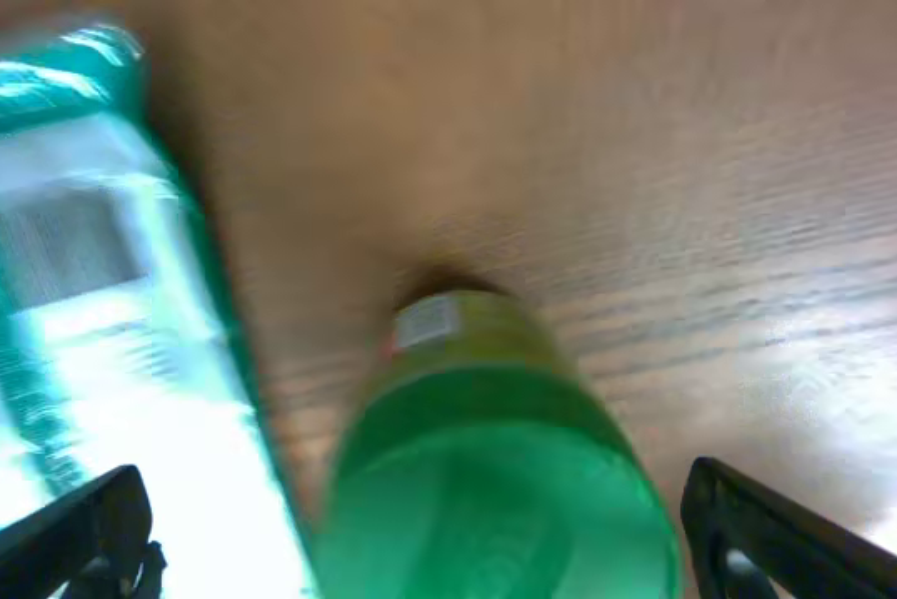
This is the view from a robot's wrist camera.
Of right or left, which half of the picture contains the packet near (37, 301)?

Left

Tapping the green-lidded jar near (494, 468) on its right side as the camera sees it: will that move the green-lidded jar near (494, 468) away from the packet near (37, 301)?

No

